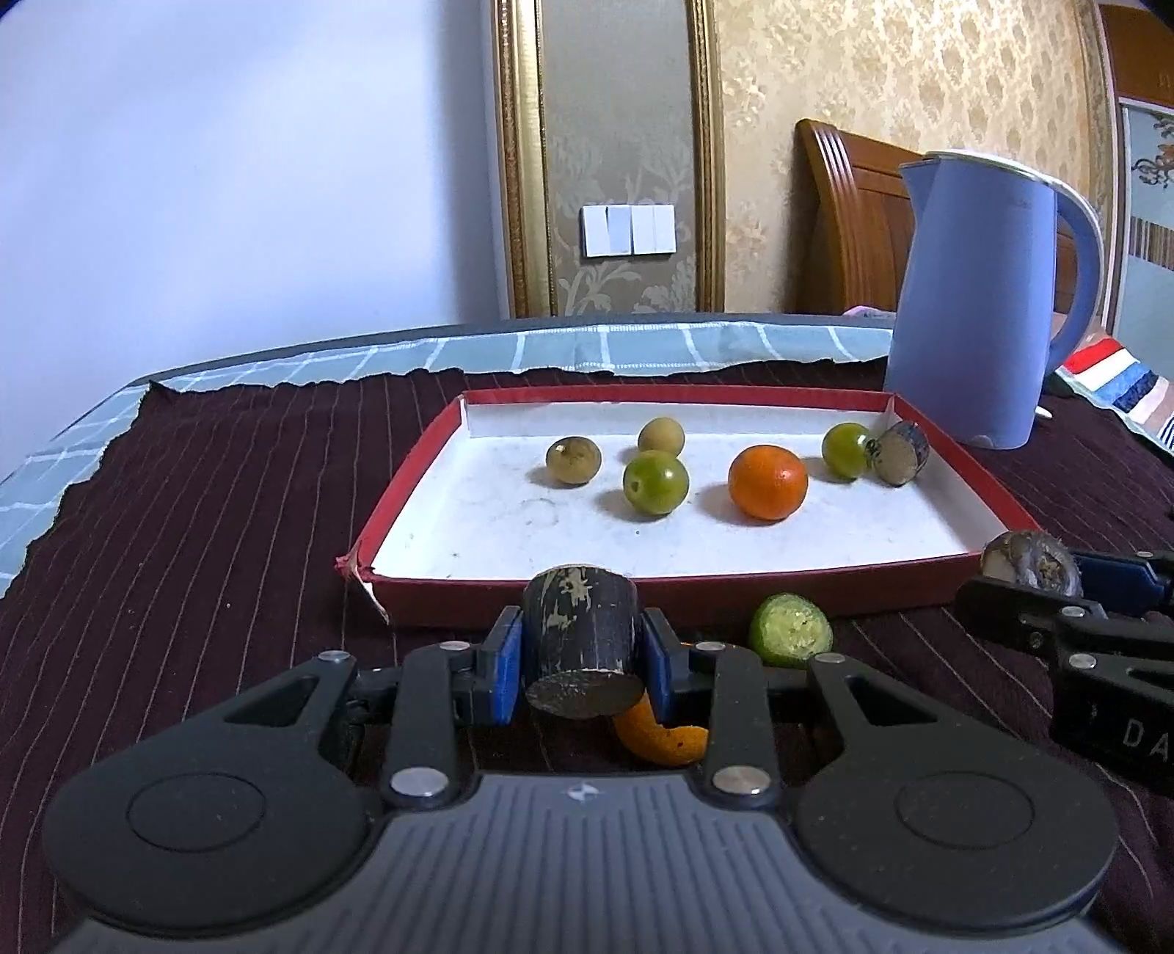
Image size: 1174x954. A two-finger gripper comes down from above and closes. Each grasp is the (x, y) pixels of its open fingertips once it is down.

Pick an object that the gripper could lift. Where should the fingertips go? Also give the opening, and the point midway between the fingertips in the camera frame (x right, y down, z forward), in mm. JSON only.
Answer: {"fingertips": [[602, 499], [709, 503]], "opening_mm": 56, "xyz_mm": [39, 7, 288]}

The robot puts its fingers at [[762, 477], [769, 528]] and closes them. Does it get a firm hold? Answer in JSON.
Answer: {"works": true}

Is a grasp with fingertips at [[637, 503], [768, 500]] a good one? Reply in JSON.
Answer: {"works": false, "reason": "finger_hits_object"}

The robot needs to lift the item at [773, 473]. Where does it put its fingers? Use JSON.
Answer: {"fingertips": [[699, 492], [821, 492]]}

